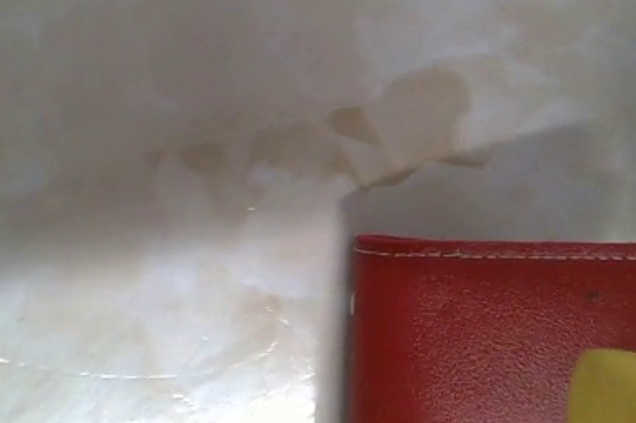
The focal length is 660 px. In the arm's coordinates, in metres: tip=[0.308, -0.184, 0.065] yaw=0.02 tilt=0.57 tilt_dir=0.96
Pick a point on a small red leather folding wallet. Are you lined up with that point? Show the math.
Small red leather folding wallet: at (470, 337)
Spot straight below the gripper: (157, 294)
Error right in the image ≈ 0.062 m
Error up in the image ≈ -0.008 m
Image right, in the arm's axes = (cos(yaw), sin(yaw)) = (cos(0.02), sin(0.02)) = (1.000, 0.020)
Image up, in the arm's axes = (-sin(yaw), cos(yaw)) = (-0.020, 1.000)
Move = error right × image right + error up × image up = 0.062 × (1.000, 0.020) + (-0.008) × (-0.020, 1.000) = (0.062, -0.007) m
Goal = tip + move = (0.308, -0.184) + (0.062, -0.007) = (0.370, -0.191) m
Length of the move = √(0.062² + (-0.007)²) = 0.062 m
Lined up (within 0.02 m)? 0.062 ≥ 0.02, so no
